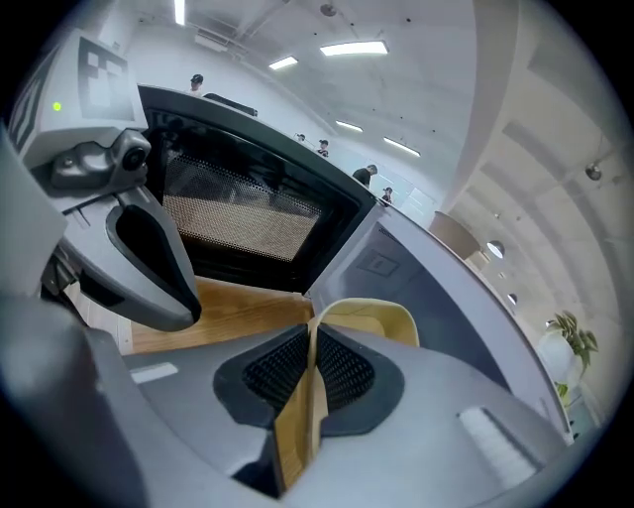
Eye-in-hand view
1. Can you tell how far the spot at pixel (331,122) is from the camera?
435.4 cm
2. Please report the distance between the lens and the spot at pixel (185,209).
15.5 cm
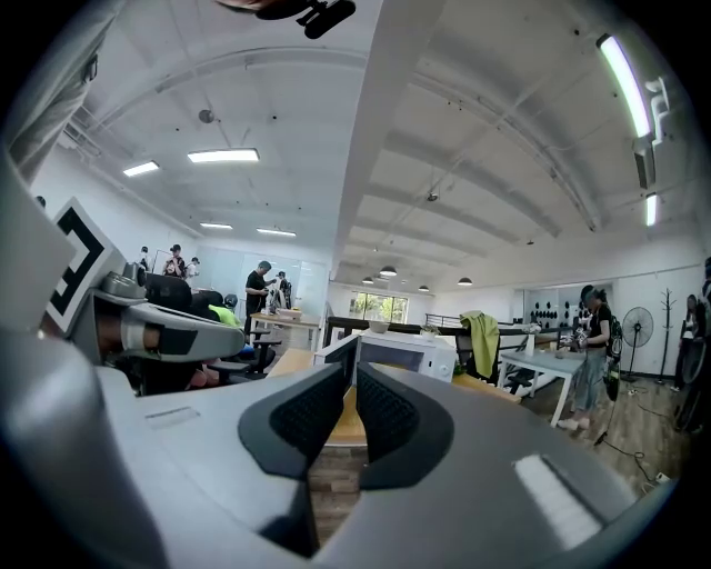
3. Can you tell how far the spot at pixel (329,177) is from the camera?
298.4 cm
4. Please report the distance between the lens and the spot at pixel (469,261).
563.3 cm
